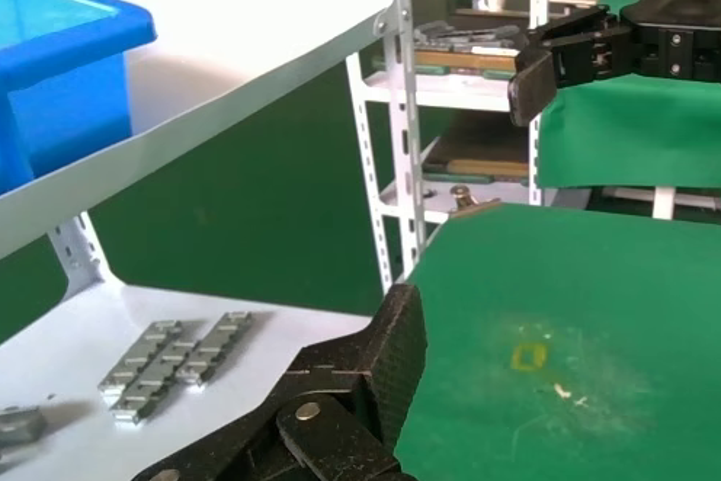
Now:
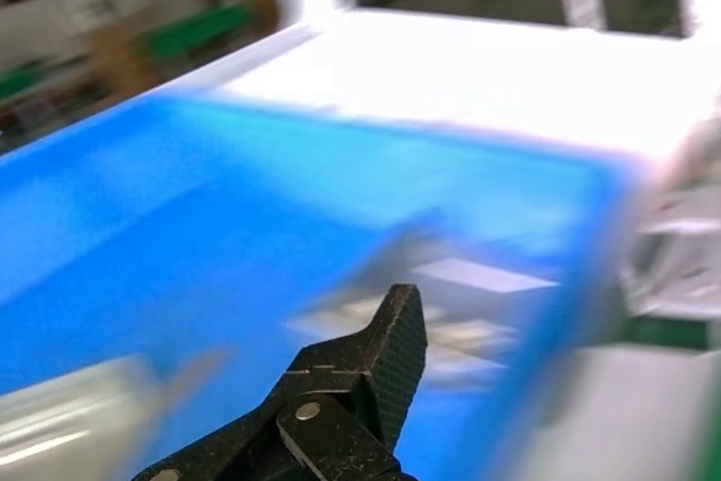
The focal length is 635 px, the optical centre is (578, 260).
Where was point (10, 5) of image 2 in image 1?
out of view
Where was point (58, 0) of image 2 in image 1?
out of view
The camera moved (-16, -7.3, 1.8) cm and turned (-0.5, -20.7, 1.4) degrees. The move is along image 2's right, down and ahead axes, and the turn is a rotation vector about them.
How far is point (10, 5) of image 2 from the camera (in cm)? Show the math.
Same point in image 1: out of view, so can't triangulate
Depth by eye ~ 360.3 cm
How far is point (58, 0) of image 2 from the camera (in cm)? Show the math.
Same point in image 1: out of view, so can't triangulate
Depth by eye ~ 370.9 cm
